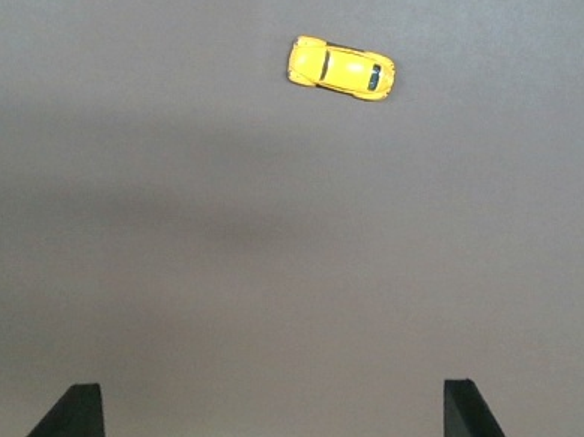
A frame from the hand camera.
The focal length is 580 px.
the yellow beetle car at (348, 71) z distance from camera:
54.9 centimetres
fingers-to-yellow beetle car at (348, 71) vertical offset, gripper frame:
Up by 11.6 centimetres
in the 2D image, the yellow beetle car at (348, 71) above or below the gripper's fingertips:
Above
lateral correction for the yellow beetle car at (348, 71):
Right
